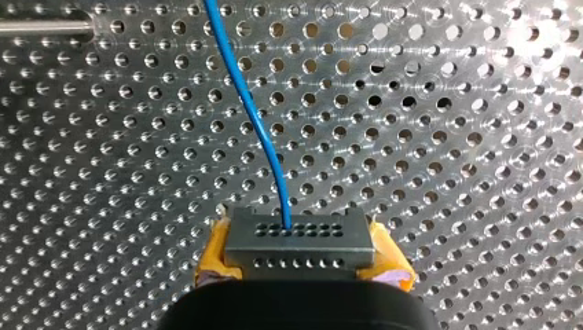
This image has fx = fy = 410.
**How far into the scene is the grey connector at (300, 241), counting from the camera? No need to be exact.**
0.12 m.

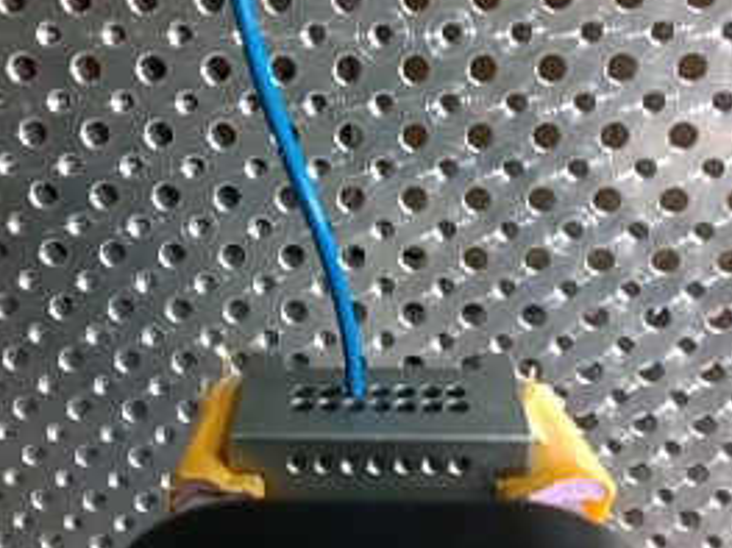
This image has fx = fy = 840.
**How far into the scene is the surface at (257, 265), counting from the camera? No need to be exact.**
0.28 m.

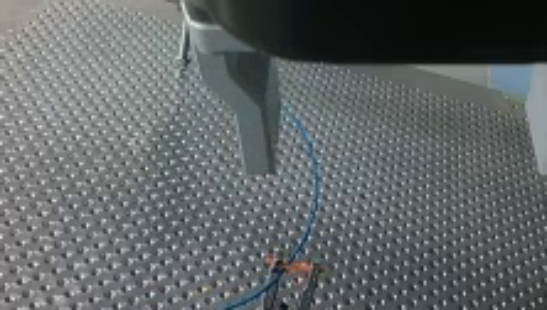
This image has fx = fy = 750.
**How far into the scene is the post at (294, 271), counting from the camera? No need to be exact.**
0.50 m.

